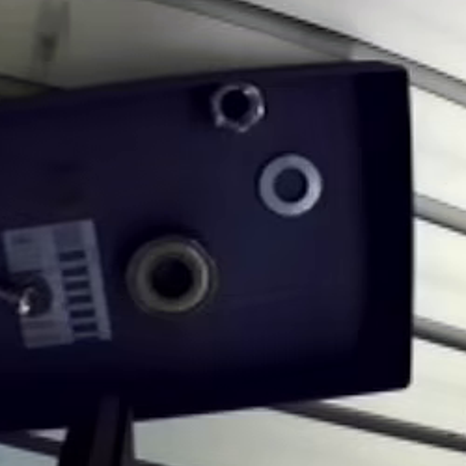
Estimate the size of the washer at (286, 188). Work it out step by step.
Actual size ≈ 2.3 cm
Edges: (268, 207), (312, 163)
Size in the image = sqrt((312 - 268)^2 + (207 - 163)^2) = 62 px
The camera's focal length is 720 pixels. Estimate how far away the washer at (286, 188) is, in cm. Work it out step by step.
Depth = focal length * actual size / size in the image = 720 * 2.3 / 62 = 26.7 cm
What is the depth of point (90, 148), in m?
0.257
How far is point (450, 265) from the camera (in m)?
0.285
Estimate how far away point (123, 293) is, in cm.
28.0
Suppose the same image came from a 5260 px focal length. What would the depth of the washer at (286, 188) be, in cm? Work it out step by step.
Depth = focal length * actual size / size in the image = 5260 * 2.3 / 62 = 195.1 cm
